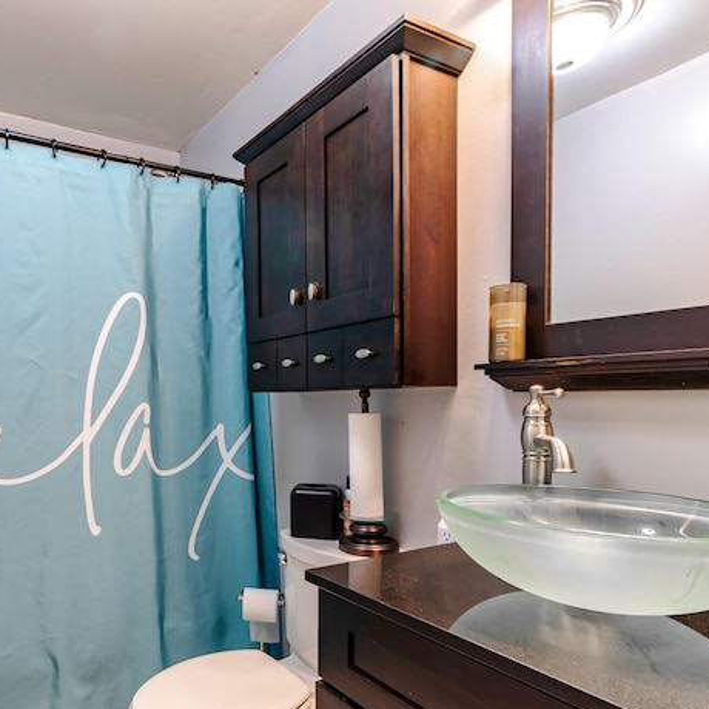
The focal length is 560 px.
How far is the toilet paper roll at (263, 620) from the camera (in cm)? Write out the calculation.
Opposite edges: (262, 588), (262, 645)
Real span: about 17.2 cm
Span in pixels = 645 - 588 = 57 px
Depth = focal length * real span / span in pixels = 560 * 17.2 / 57 = 169.0 cm
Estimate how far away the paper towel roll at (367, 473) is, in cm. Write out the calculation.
Opposite edges: (364, 412), (367, 520)
Real span: about 26.6 cm
Span in pixels = sqrt((367 - 364)^2 + (520 - 412)^2) = 108 px
Depth = focal length * real span / span in pixels = 560 * 26.6 / 108 = 137.9 cm
